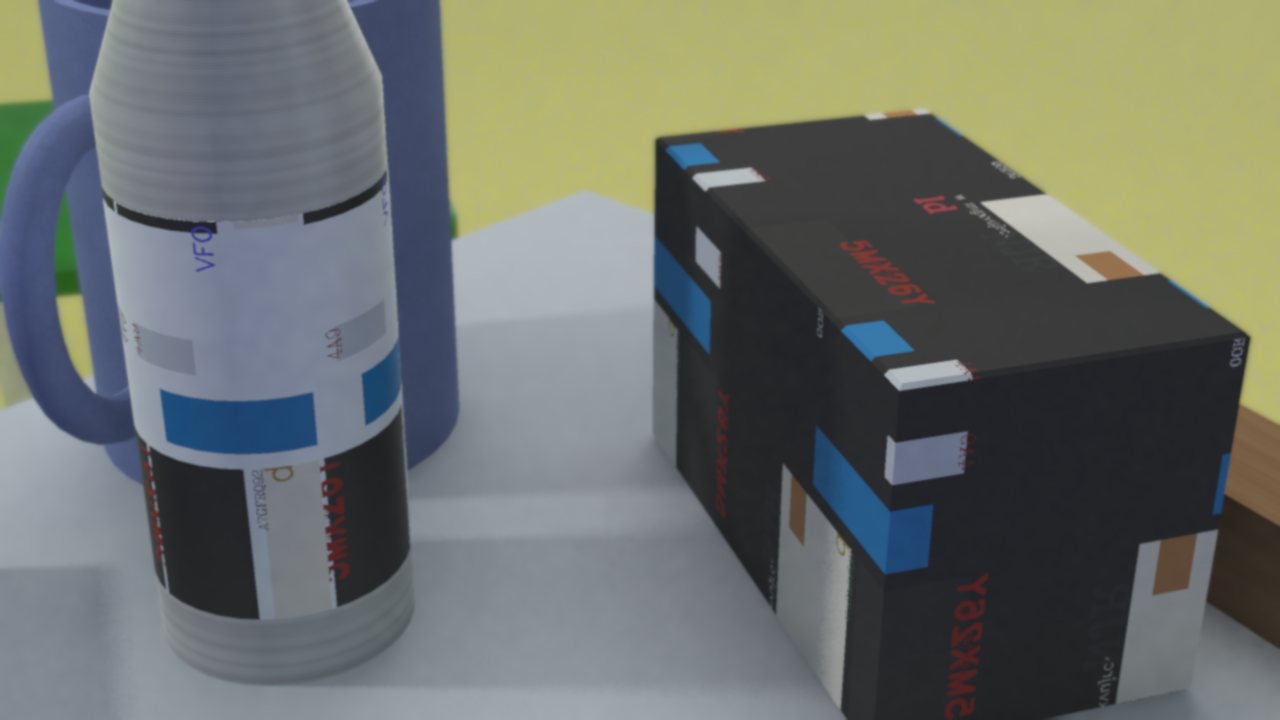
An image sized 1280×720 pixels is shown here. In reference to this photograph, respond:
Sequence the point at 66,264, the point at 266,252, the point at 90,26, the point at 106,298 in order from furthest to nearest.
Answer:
the point at 66,264 → the point at 106,298 → the point at 90,26 → the point at 266,252

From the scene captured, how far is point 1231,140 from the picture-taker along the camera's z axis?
3006mm

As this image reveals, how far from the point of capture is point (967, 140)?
388 millimetres

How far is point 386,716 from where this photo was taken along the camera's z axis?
32.8cm

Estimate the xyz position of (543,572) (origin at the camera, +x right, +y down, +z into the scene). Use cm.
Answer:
(-2.0, 4.4, 37.1)

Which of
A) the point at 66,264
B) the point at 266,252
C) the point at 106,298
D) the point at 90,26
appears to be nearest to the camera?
the point at 266,252

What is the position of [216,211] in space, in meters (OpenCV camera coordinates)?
(-0.069, -0.024, 0.293)

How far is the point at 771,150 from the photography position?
382 mm

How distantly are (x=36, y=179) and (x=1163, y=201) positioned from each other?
2.60 metres

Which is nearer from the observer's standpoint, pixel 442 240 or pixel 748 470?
pixel 748 470

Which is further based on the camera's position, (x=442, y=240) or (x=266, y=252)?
(x=442, y=240)

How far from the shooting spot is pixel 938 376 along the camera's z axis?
11.32 inches

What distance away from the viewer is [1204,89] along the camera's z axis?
128.00 inches

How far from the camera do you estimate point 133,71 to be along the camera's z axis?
0.29 m

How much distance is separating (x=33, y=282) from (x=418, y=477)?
101 mm

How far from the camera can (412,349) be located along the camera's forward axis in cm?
39.8

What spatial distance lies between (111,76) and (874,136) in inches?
6.60

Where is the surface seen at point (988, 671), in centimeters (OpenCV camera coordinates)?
(6.2, 5.5, 31.7)

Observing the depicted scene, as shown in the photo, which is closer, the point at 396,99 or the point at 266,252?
the point at 266,252

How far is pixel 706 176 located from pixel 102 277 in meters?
0.13

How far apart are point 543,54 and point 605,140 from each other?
1.644 ft

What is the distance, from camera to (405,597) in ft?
1.15

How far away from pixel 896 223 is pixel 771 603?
7.9 cm
